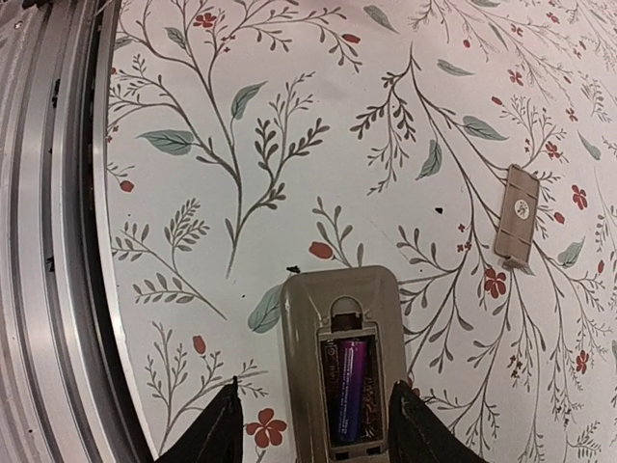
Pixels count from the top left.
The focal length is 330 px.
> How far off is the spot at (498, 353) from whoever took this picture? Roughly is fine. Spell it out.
Six inches.
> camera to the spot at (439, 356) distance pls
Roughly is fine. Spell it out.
Five inches.
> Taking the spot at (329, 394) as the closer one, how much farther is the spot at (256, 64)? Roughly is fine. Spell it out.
Two inches.
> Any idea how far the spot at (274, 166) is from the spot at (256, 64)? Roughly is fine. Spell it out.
Three inches.
